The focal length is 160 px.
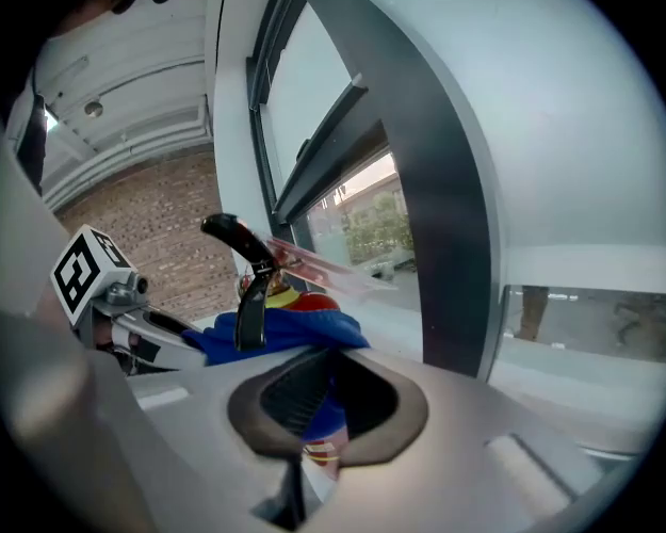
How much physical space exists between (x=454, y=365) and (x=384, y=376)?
0.16 m

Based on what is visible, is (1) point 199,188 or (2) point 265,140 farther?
(1) point 199,188

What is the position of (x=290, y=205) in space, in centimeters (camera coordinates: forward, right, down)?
(61.9, -17.4, -25.0)

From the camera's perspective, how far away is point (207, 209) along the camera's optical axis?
156.6 centimetres

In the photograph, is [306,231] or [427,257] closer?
[427,257]

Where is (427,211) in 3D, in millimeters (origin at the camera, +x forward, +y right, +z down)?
(135, 90, -52)

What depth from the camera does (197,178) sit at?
1.47 m

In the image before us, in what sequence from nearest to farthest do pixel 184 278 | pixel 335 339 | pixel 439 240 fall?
pixel 335 339 → pixel 439 240 → pixel 184 278

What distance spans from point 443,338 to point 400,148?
0.694 feet

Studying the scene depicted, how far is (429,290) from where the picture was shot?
6.21 inches

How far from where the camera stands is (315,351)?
95mm

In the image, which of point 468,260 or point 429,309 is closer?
point 468,260

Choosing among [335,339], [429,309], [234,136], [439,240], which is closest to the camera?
[335,339]

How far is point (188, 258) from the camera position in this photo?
1498mm

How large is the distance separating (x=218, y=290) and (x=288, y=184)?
1.77m

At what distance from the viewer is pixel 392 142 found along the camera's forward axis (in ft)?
0.45

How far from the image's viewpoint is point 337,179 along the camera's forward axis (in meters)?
0.40

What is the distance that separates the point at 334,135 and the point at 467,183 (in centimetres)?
28.7

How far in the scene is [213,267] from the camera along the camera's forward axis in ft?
5.41

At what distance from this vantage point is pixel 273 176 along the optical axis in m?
0.83

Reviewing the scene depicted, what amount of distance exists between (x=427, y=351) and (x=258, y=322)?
0.670 feet

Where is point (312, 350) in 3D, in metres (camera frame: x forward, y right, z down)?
(0.096, -0.013, 0.054)

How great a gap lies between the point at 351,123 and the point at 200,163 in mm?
2324
